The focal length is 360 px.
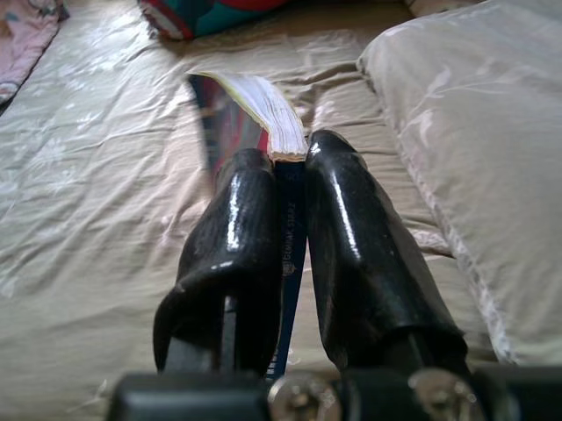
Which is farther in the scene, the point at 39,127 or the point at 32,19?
the point at 32,19

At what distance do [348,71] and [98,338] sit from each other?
25.85 inches

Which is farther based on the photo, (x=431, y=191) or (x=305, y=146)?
(x=431, y=191)

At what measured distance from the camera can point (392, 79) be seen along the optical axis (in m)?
0.568

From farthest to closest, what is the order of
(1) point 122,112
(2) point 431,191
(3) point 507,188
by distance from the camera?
(1) point 122,112
(2) point 431,191
(3) point 507,188

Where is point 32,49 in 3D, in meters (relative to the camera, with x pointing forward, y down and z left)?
(0.978, -0.442, 0.686)

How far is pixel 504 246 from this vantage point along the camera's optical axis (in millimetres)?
349

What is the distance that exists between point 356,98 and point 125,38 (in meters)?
0.719

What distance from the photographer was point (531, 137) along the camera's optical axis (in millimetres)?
399

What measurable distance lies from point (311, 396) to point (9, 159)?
0.875 metres

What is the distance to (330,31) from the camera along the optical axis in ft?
2.760

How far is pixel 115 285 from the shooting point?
48.5 cm

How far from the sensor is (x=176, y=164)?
0.633 metres

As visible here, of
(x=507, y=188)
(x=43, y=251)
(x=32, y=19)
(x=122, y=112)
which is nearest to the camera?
(x=507, y=188)

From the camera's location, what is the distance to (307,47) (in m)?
0.818

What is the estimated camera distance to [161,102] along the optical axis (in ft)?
2.531

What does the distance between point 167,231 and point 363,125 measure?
386 millimetres

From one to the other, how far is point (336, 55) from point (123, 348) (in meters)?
0.698

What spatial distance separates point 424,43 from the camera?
57.0 cm

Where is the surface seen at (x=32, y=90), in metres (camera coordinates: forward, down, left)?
(0.878, -0.293, 0.616)

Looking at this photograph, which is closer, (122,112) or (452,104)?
(452,104)

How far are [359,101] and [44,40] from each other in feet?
3.101

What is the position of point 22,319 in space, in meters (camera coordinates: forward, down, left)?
(0.473, 0.154, 0.345)
